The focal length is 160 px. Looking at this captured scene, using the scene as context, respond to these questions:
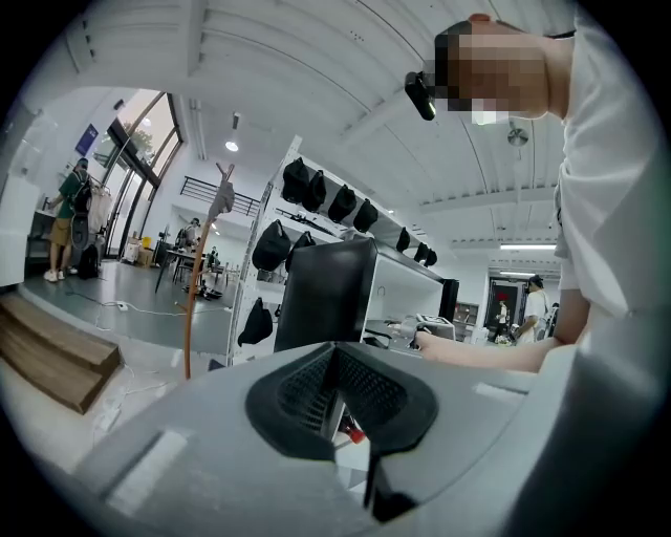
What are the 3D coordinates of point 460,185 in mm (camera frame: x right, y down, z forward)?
(1901, -1194, 1830)

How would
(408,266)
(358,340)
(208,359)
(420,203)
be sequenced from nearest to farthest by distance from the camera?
(358,340) → (408,266) → (208,359) → (420,203)

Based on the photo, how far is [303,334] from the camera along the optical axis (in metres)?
0.36

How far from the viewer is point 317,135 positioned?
5.391 ft

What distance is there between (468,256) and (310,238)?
514.9 cm

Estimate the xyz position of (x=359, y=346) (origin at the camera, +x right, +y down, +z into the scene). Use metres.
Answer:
(0.017, 0.055, 0.099)

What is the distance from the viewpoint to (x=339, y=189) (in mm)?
1063

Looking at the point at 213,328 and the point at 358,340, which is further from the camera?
the point at 213,328

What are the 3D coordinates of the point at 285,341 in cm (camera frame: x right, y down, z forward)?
(-14.2, 22.7, 42.9)

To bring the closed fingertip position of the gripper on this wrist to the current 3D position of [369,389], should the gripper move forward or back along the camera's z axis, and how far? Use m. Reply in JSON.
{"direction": "back", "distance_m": 0.038}

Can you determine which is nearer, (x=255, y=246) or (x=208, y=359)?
(x=255, y=246)

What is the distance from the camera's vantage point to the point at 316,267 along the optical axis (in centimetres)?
37.1

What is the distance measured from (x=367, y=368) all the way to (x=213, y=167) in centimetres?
676.7

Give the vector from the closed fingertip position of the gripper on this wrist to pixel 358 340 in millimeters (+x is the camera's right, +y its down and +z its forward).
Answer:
(32, 71, 133)

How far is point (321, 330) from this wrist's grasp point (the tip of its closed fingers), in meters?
0.22

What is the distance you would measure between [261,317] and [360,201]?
1.03m

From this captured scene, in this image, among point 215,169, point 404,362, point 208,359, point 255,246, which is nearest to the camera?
point 404,362

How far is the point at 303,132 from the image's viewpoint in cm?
161.7

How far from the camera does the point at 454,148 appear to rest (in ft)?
4.29

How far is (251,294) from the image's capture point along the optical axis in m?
0.72

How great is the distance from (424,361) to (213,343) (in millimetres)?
2064

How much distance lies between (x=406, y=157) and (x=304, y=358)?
240.3 centimetres

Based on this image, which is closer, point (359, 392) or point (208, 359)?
point (359, 392)

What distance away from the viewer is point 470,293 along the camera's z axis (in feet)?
12.04

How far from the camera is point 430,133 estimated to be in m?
1.26

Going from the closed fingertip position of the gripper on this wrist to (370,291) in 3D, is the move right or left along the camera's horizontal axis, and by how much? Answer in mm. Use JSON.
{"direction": "right", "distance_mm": 53}

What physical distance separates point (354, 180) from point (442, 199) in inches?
63.66
